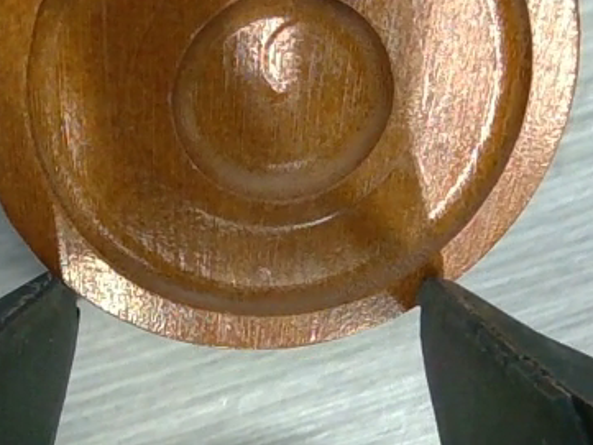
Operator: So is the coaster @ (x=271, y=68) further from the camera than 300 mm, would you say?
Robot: no
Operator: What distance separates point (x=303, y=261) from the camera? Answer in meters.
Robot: 0.141 m
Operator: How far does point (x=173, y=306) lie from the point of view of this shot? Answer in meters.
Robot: 0.137 m
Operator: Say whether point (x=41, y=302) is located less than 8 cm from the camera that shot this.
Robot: no
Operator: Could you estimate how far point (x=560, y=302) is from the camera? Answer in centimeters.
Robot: 17.5 cm
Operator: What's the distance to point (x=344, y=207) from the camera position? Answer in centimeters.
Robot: 13.7 cm
